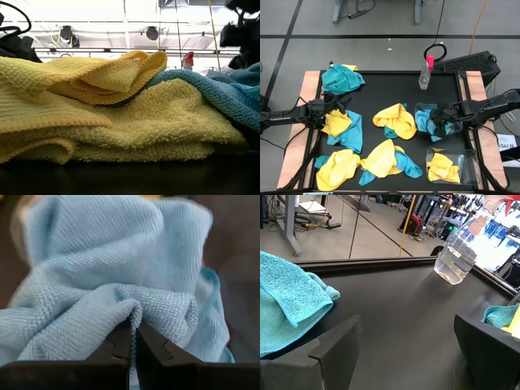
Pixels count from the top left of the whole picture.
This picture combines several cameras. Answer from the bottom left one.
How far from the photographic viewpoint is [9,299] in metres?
0.192

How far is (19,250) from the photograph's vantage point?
199 millimetres

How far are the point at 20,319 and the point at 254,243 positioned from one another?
9.98 inches

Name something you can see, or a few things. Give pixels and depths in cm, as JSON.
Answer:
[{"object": "blue towel", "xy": [104, 276], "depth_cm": 10.7}]

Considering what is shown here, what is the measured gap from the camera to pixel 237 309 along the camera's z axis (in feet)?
0.680

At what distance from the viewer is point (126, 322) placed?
94mm

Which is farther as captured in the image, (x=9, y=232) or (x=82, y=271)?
(x=9, y=232)

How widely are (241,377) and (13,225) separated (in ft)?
0.831

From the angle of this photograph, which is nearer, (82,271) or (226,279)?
(82,271)

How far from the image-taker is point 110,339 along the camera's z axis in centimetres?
7.3

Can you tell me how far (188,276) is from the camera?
4.75 inches

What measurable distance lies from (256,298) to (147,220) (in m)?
0.175

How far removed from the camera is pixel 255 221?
22.2 centimetres

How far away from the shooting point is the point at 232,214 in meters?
0.221

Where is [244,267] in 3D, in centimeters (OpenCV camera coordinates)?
(13.3, -2.9, 21.4)

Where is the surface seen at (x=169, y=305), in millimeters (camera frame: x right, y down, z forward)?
(21, 7, 97)

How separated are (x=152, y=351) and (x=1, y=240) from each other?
0.227 metres

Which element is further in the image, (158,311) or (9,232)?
(9,232)
